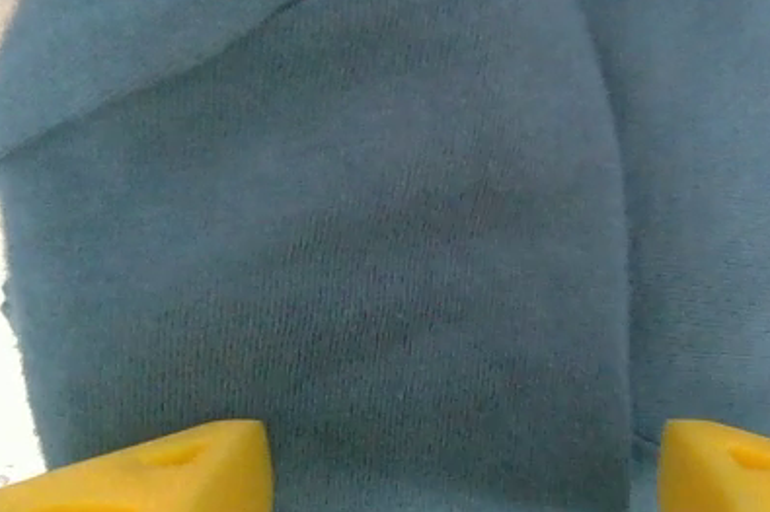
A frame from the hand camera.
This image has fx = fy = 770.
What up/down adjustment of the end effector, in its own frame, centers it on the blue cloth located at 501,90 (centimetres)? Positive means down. -4.2
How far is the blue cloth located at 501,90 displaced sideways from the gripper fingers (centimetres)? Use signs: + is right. +0.4
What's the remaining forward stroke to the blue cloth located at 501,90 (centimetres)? 1.7
